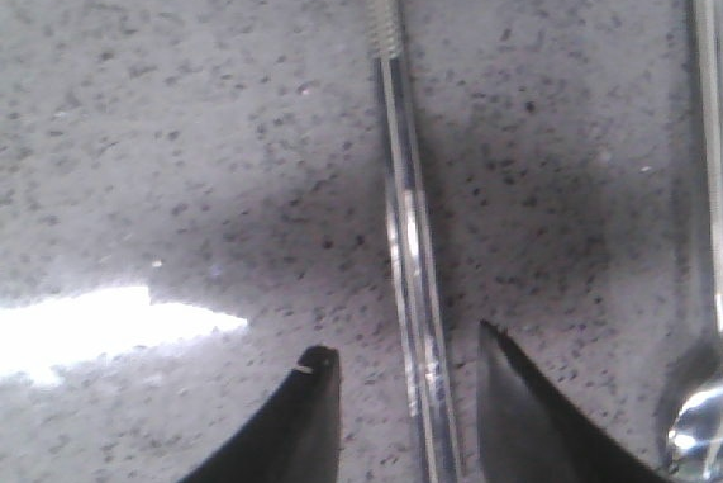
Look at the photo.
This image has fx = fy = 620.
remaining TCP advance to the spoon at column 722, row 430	6.0 cm
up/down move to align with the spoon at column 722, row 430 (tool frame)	Down 5.7 cm
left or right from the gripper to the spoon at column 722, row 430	Right
